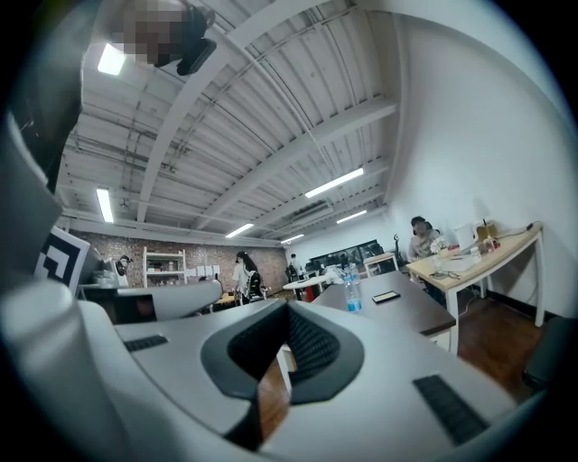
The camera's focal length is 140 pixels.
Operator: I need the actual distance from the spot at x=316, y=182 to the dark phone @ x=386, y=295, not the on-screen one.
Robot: around 3.24 meters
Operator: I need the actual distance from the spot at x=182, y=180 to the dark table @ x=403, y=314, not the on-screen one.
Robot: around 3.50 meters
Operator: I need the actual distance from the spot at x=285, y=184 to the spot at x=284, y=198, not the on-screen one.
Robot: around 0.68 meters
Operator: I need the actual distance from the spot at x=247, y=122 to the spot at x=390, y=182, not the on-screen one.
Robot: around 4.04 meters
